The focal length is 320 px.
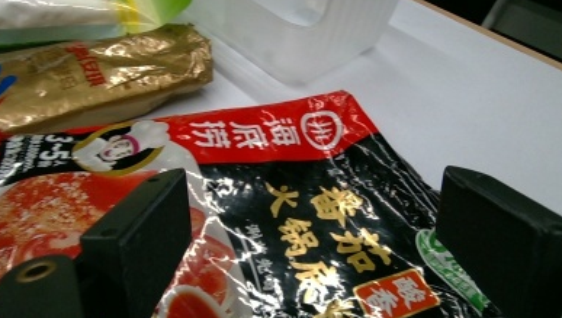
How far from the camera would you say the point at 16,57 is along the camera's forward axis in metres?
0.190

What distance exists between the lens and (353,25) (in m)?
0.239

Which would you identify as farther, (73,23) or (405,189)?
(73,23)

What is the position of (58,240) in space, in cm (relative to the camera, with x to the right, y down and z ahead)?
(-7.7, 2.8, 11.0)

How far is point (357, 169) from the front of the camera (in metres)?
0.170

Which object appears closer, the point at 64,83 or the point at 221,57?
the point at 64,83

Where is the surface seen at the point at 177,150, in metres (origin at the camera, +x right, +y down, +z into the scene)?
(-0.047, -0.004, 0.145)

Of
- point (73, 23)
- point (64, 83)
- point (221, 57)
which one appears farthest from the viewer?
point (221, 57)

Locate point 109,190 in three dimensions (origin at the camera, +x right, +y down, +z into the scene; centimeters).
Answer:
(-6.8, 1.3, 12.6)

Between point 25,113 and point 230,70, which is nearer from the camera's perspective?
point 25,113

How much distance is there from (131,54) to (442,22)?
0.345 meters

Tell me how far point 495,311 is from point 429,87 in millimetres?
203

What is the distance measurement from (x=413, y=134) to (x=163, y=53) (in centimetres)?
18.8

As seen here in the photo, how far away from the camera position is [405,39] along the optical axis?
329 mm

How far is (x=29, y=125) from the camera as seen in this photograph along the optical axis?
0.164 m

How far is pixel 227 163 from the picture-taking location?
0.151 metres

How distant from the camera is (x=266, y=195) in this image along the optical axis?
5.94 inches

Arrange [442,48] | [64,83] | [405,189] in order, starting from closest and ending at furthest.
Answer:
[405,189]
[64,83]
[442,48]

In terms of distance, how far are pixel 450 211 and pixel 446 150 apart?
0.157 meters

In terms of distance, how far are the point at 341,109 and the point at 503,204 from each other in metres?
0.128

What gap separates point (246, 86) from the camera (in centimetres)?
24.5

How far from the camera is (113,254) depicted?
0.061m

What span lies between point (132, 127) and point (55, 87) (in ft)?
0.203
